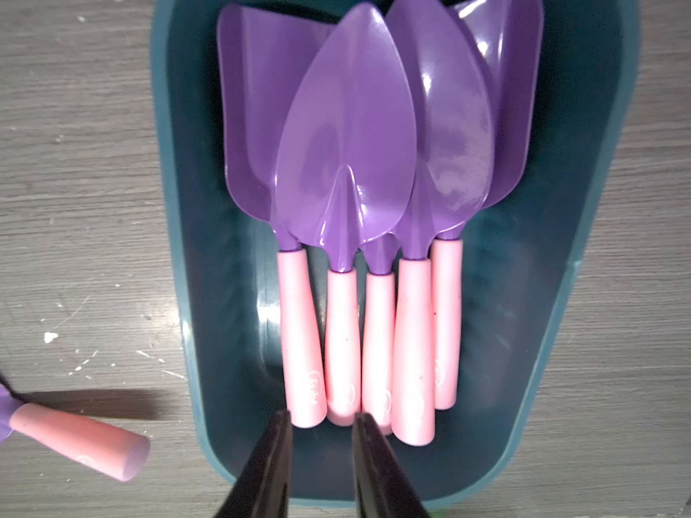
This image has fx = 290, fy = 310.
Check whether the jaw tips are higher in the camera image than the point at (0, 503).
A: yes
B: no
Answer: A
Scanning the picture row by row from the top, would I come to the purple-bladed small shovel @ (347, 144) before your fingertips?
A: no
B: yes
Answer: B
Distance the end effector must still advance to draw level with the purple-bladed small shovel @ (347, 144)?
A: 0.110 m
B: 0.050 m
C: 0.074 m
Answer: C
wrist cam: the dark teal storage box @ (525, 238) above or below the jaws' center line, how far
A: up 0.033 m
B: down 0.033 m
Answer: A
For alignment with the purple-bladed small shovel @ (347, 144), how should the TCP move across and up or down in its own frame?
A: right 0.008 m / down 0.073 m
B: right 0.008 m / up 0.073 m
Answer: B
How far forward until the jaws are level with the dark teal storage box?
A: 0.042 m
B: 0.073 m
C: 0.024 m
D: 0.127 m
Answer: B
